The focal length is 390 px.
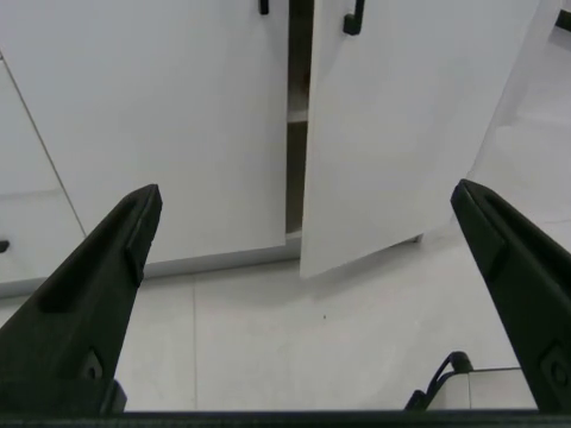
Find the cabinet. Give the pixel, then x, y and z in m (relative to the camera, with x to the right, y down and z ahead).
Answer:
(176,119), at (-0.166, -0.144, 0.599)

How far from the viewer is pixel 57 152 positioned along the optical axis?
1.964 ft

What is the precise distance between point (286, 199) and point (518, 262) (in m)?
0.664

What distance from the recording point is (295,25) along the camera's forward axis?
1.875ft

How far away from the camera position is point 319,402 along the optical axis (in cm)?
68.1

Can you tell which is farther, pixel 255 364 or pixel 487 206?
pixel 255 364

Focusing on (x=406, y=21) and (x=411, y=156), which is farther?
(x=411, y=156)

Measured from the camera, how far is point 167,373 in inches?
28.14

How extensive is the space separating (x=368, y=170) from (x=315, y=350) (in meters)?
0.357

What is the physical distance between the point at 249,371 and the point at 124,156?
1.443 feet

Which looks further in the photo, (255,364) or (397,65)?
(255,364)

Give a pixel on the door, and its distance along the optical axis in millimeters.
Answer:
(414,119), 649 millimeters

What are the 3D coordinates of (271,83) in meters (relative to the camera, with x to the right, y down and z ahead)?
(-0.020, -0.198, 0.599)

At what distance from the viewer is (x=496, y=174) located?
1230 mm

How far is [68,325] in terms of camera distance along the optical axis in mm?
75

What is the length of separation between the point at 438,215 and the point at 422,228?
0.043 m

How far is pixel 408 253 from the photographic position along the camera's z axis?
92.9 cm

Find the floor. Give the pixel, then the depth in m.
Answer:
(258, 321), 0.795 m

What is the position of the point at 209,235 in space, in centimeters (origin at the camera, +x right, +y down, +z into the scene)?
(-14.4, 4.3, 75.3)

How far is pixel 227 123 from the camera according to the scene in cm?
62.2
